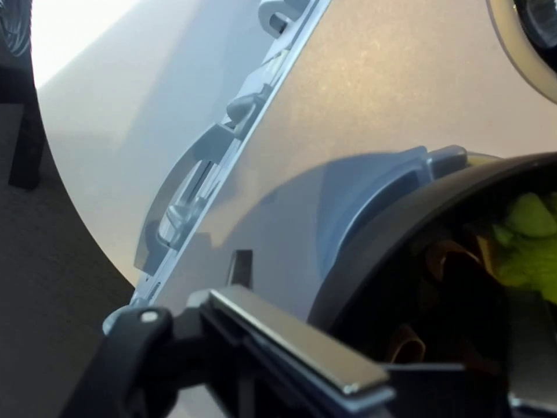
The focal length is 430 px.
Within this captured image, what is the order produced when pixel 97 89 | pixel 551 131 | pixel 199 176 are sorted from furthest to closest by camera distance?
1. pixel 97 89
2. pixel 199 176
3. pixel 551 131

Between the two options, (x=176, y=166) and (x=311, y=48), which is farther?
(x=176, y=166)

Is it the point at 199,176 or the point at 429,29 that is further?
the point at 199,176

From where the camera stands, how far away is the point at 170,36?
0.587m

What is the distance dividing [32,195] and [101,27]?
3.099 ft

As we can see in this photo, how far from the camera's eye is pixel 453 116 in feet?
0.668

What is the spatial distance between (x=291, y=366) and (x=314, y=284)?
5.13 inches

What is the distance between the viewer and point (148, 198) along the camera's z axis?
639mm

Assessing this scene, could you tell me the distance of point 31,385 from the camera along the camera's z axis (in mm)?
1507

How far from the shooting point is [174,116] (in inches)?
24.18

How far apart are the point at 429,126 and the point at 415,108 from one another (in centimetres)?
1.1

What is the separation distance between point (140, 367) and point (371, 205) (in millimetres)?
135

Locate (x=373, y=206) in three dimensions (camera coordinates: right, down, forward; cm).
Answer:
(4.3, -0.1, 19.5)

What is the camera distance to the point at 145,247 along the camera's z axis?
0.315 m

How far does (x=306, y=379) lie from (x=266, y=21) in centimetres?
35.1

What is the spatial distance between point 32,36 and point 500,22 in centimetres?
58.8

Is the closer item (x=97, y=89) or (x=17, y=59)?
(x=97, y=89)

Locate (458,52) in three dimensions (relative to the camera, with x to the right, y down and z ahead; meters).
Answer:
(0.082, -0.072, 0.197)

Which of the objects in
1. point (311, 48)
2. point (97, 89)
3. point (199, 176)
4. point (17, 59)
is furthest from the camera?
point (17, 59)

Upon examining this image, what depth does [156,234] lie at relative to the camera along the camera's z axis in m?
0.310

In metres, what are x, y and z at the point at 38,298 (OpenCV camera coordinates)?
(-0.813, 0.304, 1.428)

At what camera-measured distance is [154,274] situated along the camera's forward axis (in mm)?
315

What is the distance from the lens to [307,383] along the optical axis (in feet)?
0.262
